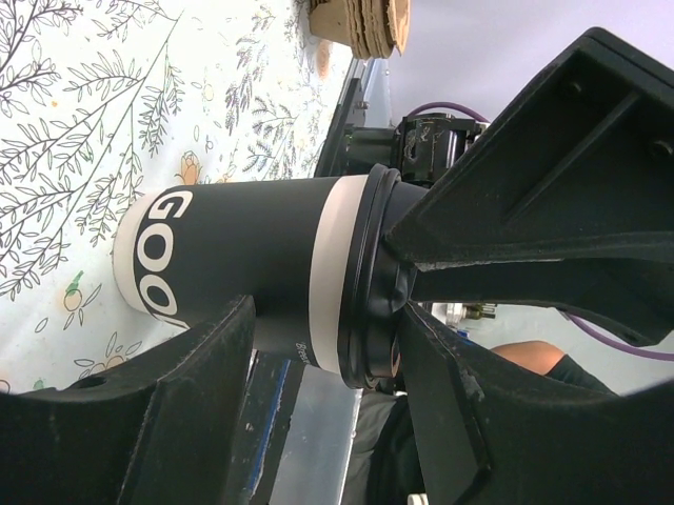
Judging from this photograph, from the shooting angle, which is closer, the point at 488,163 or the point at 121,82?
the point at 488,163

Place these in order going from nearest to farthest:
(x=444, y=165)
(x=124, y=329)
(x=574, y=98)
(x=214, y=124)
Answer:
1. (x=574, y=98)
2. (x=124, y=329)
3. (x=214, y=124)
4. (x=444, y=165)

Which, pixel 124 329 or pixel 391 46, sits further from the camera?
pixel 391 46

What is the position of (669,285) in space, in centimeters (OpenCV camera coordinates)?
(14.0, 1.2, 16.7)

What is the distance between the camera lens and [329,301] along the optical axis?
0.135m

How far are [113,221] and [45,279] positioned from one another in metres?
0.037

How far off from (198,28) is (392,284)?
173mm

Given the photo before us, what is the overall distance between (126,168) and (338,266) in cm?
10.8

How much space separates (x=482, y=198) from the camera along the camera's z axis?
0.413ft

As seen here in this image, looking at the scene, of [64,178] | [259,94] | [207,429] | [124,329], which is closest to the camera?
[207,429]

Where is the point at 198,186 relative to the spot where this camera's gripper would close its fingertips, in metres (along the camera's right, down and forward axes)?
(-0.055, -0.048, 0.031)

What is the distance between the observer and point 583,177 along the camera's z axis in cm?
12.0

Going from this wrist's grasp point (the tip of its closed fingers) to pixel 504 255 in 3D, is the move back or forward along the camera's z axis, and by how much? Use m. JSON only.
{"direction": "back", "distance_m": 0.028}

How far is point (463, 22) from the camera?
616mm

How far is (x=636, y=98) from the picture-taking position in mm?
111

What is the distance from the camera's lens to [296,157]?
36.3 cm

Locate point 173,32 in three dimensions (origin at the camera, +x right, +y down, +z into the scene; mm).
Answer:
(-74, -107, 195)

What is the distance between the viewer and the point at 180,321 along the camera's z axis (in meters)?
0.172

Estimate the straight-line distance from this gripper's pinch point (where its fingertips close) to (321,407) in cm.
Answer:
43.9

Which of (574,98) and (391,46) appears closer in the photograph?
(574,98)

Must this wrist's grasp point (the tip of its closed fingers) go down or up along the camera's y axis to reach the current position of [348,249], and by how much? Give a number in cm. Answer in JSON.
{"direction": "up", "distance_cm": 2.0}

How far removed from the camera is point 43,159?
14.1 cm

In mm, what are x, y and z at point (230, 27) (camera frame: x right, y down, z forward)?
(-58, -134, 241)

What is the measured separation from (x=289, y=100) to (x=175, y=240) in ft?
0.699

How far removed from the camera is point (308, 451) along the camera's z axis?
507 mm

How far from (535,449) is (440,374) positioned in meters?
0.038

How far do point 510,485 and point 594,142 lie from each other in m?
0.099
